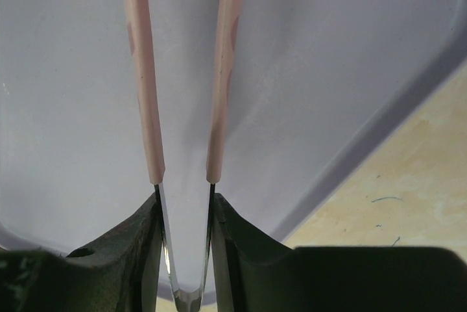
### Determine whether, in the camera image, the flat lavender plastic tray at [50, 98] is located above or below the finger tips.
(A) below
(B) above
(B)

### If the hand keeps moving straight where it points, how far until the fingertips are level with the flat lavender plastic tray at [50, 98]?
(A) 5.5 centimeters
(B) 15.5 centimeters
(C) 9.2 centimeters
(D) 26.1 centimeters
(A)

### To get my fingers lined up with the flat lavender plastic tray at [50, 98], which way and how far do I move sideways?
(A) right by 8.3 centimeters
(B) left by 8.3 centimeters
(B)

